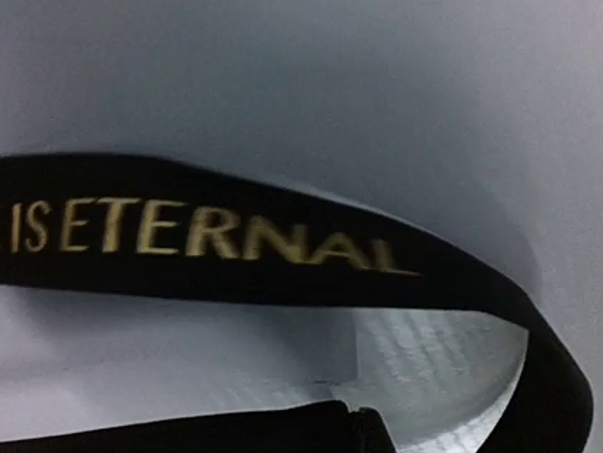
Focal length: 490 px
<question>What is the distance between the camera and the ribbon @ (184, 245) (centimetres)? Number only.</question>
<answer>8.4</answer>
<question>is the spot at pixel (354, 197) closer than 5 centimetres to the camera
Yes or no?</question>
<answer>no</answer>
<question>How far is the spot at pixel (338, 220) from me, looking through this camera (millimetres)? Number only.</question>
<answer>87</answer>
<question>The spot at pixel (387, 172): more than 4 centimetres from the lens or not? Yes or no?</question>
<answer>yes</answer>
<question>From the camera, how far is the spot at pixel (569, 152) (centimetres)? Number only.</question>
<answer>8.5</answer>
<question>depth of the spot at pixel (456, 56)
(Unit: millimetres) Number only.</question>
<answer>79</answer>
